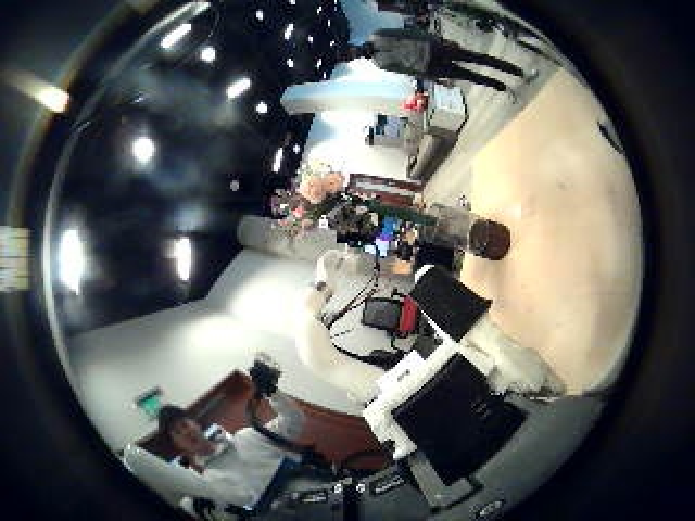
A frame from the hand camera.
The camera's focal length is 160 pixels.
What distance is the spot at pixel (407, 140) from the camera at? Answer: I'd say 123 inches.
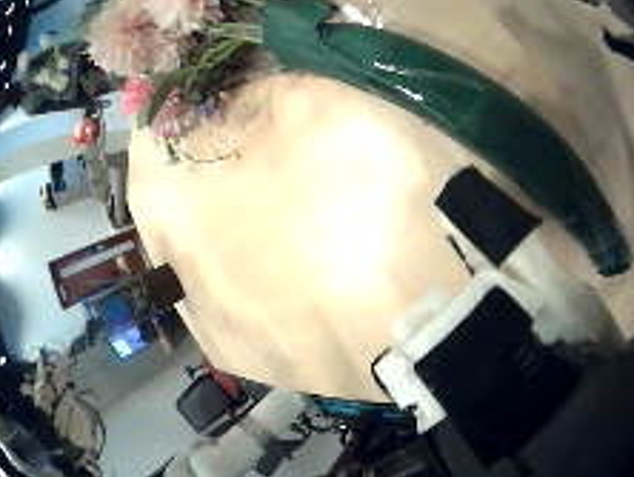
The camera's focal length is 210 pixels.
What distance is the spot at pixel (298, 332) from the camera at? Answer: I'd say 11 inches.
